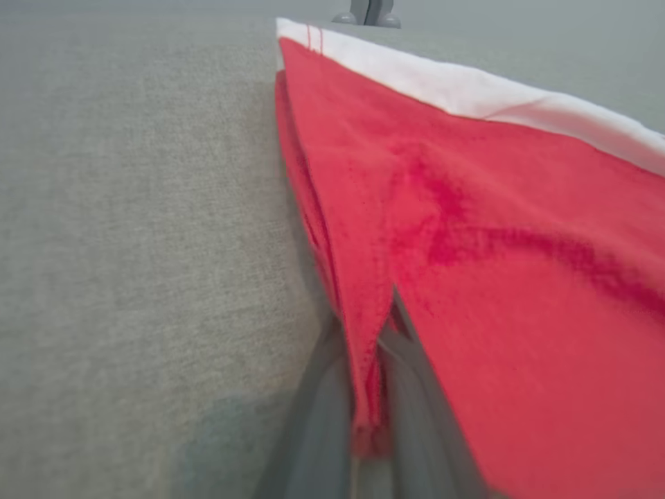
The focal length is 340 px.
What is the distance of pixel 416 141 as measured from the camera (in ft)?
0.445

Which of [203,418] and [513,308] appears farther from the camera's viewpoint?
[513,308]

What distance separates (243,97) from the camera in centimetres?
15.2

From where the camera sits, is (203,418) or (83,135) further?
(83,135)

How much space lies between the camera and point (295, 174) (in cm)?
12.1

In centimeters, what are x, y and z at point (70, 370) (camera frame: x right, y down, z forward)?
(-6.1, 2.8, 8.3)

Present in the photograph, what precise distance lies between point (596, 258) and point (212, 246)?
0.429 ft

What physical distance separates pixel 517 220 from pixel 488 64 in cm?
16.7

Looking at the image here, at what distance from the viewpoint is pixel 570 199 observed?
0.437ft

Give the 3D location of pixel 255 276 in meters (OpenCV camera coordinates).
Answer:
(-0.022, 0.008, 0.103)

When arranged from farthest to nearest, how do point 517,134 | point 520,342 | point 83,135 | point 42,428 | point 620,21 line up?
1. point 620,21
2. point 517,134
3. point 83,135
4. point 520,342
5. point 42,428

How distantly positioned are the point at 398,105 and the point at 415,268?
0.078m

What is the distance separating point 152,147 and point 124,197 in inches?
0.95

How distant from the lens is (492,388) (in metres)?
0.090

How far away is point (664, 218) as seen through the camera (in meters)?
0.135

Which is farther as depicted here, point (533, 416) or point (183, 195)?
point (183, 195)

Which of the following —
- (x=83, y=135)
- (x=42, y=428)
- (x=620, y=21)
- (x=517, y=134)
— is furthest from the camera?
(x=620, y=21)

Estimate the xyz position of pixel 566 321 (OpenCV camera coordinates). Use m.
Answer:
(0.077, 0.024, 0.103)

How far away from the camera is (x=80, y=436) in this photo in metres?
0.076

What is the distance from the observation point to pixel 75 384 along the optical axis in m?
0.082

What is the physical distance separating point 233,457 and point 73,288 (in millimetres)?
60

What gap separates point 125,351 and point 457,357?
87 millimetres

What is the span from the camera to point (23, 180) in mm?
111
